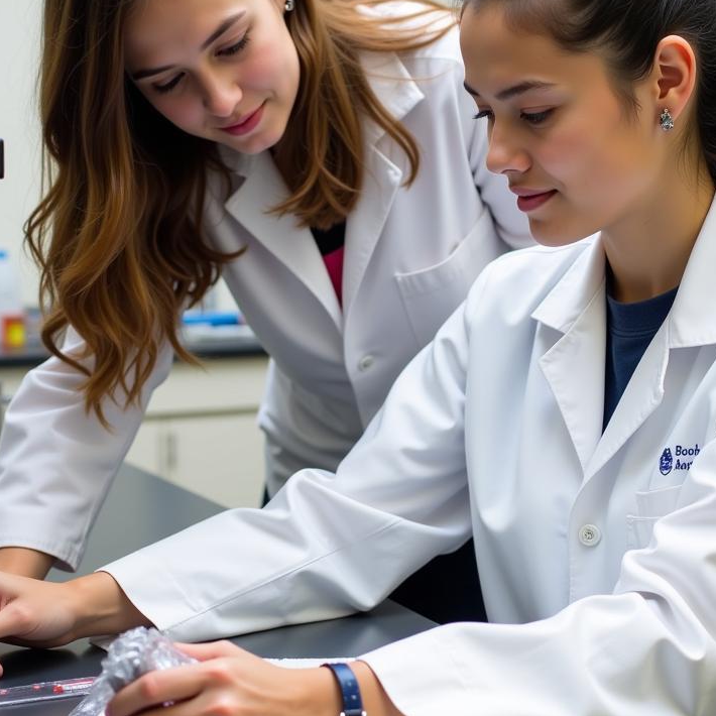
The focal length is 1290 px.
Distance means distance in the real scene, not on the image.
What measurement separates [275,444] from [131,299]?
1.89 ft

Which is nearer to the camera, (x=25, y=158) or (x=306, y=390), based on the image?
(x=306, y=390)

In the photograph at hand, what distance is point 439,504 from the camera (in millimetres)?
1417

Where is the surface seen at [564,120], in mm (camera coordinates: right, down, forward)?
(191, -220, 1188)

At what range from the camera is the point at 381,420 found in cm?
147

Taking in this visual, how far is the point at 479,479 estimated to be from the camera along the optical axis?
1352 millimetres

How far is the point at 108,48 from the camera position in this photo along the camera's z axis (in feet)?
4.83

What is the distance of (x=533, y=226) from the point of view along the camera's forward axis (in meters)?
1.26

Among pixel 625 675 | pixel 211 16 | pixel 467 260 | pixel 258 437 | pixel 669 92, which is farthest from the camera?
pixel 258 437

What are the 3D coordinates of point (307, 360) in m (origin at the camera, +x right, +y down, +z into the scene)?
(-0.07, 0.00, 1.85)

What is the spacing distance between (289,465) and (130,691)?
1.16m

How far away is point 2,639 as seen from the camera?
1.24m

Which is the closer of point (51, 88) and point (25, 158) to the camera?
point (51, 88)

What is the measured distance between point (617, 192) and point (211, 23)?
0.52 meters

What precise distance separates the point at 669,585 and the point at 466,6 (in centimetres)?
60

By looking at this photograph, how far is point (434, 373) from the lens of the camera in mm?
1491

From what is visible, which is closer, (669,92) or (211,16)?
(669,92)

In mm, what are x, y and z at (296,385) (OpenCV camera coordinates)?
(-96, 43, 2019)

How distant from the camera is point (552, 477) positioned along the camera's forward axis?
1287 millimetres

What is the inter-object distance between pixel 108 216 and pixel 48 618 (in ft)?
1.73

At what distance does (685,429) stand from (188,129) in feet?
2.32

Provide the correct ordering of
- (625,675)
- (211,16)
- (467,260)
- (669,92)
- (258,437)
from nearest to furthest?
(625,675), (669,92), (211,16), (467,260), (258,437)

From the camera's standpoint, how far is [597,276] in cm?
138
